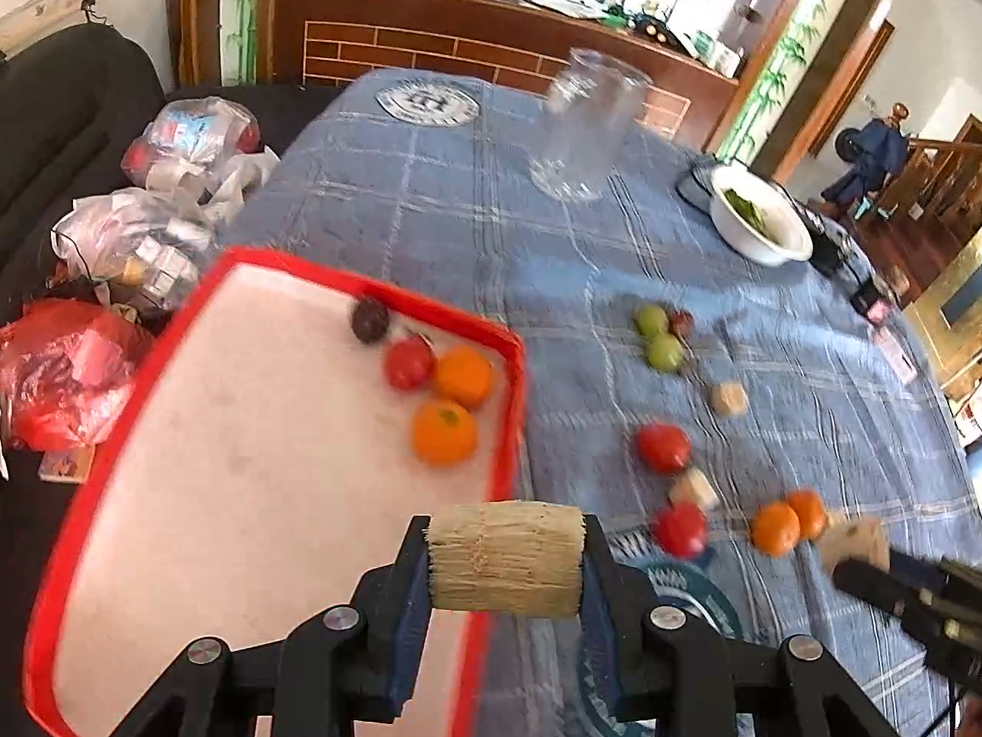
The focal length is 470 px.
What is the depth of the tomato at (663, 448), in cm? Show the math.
Actual size ≈ 3.1 cm
Endpoints: (663, 424), (663, 473)
Apparent size = 473 − 424 = 49 px
Depth = focal length × actual size ÷ apparent size = 470 × 3.1 ÷ 49 = 29.7 cm
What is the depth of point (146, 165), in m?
0.612
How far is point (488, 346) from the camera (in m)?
0.297
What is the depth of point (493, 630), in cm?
21.9
